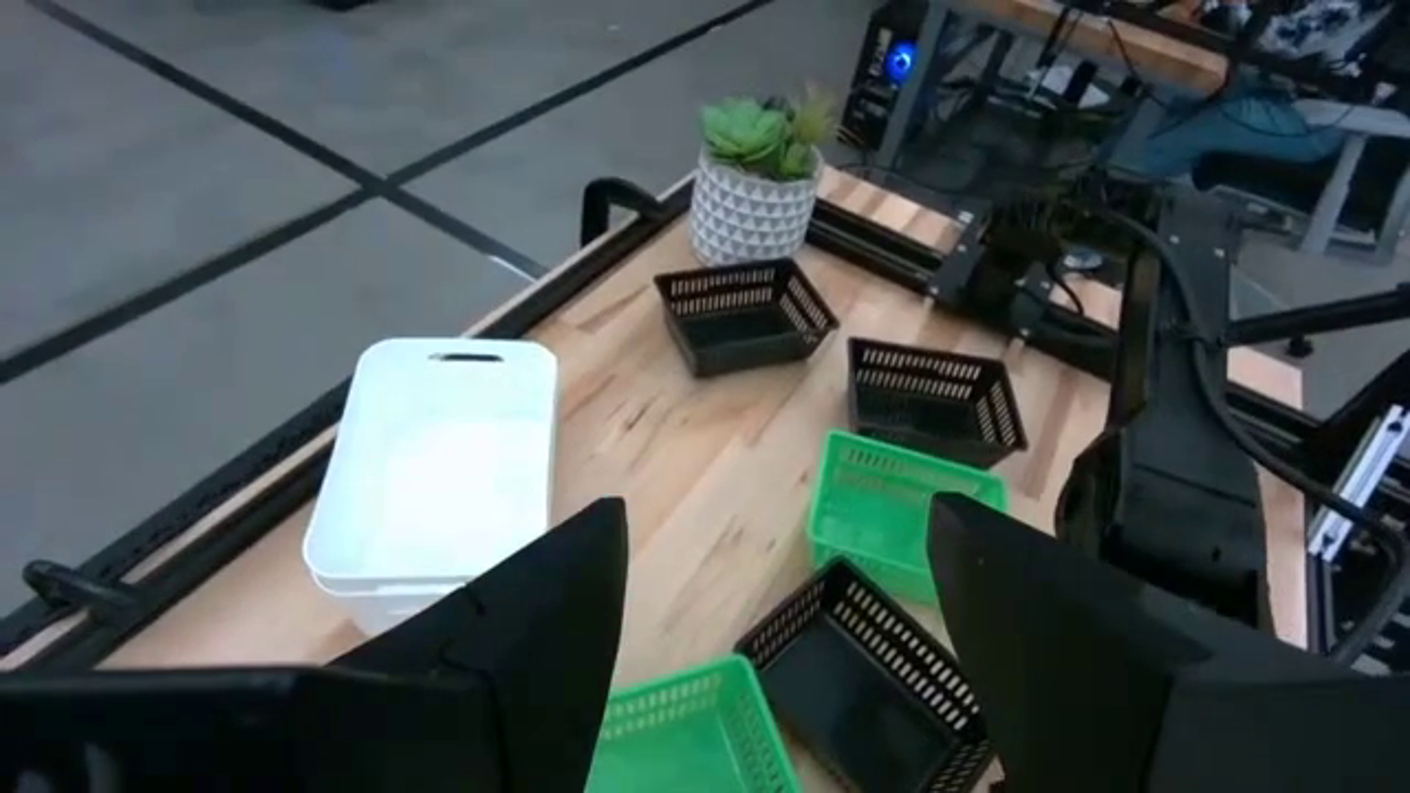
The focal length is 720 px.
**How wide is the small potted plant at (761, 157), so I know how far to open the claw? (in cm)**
12.2 centimetres, roughly.

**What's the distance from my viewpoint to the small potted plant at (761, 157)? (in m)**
That's 0.723 metres.

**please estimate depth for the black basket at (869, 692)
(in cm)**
Somewhere near 50.5 centimetres.

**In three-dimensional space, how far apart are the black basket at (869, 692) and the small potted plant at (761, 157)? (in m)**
Estimated: 0.509 metres.

